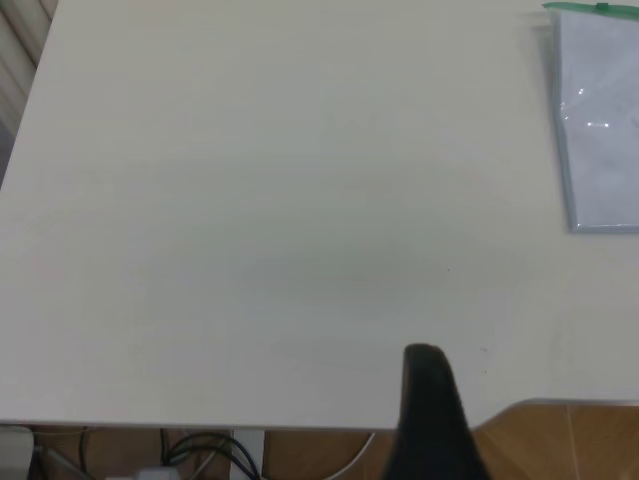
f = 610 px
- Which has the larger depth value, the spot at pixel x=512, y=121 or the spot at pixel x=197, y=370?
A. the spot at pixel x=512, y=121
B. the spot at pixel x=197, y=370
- A.
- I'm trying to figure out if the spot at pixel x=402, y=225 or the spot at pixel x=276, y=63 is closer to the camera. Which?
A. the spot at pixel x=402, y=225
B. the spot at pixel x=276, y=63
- A.
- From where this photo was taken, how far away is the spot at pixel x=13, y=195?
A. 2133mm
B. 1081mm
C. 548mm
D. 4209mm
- C.
